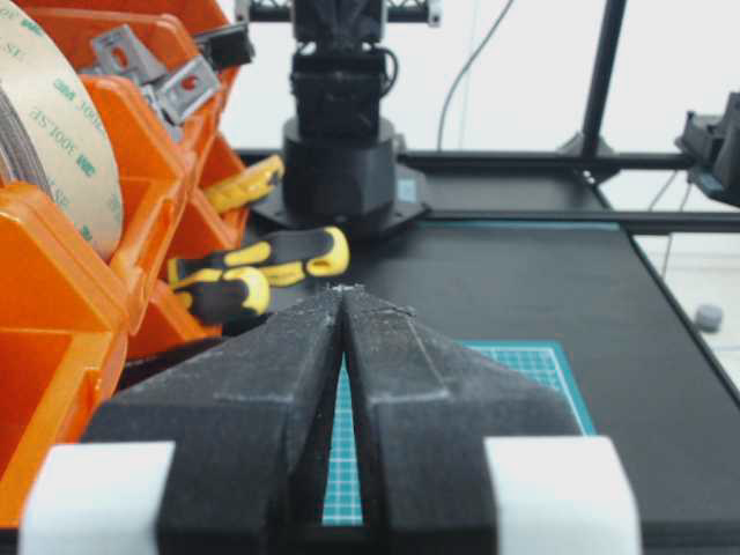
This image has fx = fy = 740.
For this image, is the camera closer to the surface at (359, 269) or not, when compared with the surface at (668, 86)?
yes
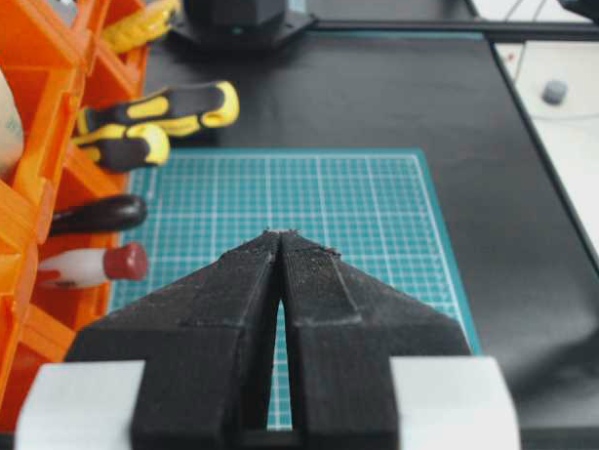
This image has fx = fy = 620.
For this image, is the camera closer to the surface at (396, 277) or not, when compared with the surface at (229, 309)?
no
